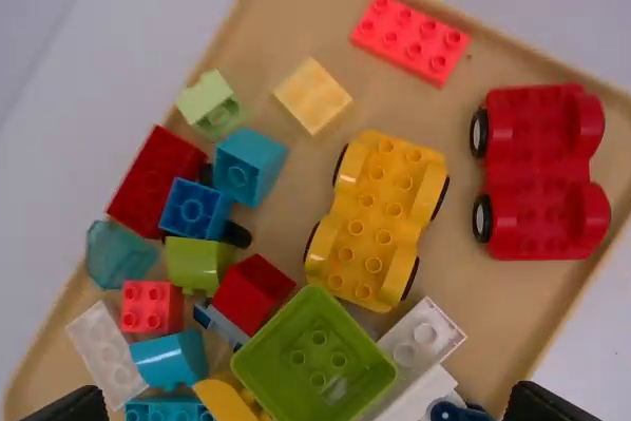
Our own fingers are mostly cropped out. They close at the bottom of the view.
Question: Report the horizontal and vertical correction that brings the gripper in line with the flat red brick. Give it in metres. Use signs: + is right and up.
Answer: [0.062, 0.081]

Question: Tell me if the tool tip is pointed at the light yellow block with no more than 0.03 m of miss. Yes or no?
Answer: no

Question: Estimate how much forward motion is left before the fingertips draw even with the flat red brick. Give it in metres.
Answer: 0.205

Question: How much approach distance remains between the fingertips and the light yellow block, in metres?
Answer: 0.188

